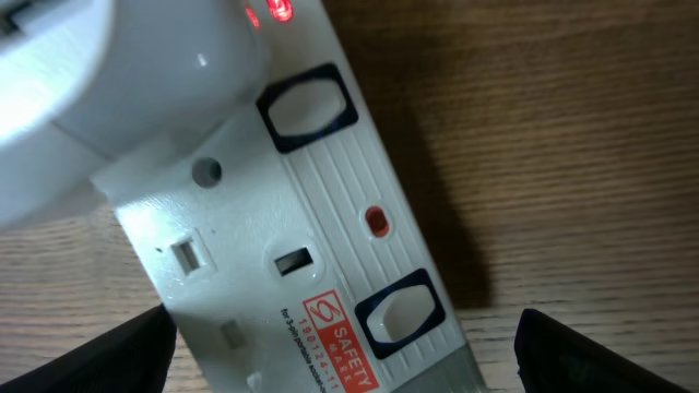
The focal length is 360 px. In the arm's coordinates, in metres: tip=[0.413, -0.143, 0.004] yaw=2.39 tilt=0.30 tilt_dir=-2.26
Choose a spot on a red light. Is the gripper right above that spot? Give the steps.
Red light: pixel (285, 16)
Where the gripper would land: (345, 325)
Offset right in the picture ≈ -0.013 m
Offset up in the picture ≈ 0.075 m
Picture right, in the arm's axes = (cos(yaw), sin(yaw)) = (cos(2.39), sin(2.39)) = (-0.731, 0.683)
Picture up, in the arm's axes = (-sin(yaw), cos(yaw)) = (-0.683, -0.731)
Move = offset right × picture right + offset up × picture up = -0.013 × (-0.731, 0.683) + 0.075 × (-0.683, -0.731) = (-0.042, -0.064) m
Target = tip + move = (0.413, -0.143) + (-0.042, -0.064) = (0.371, -0.207) m
Length of the move = √((-0.042)² + (-0.064)²) = 0.077 m
Lined up (within 0.02 m)? 0.077 ≥ 0.02, so no
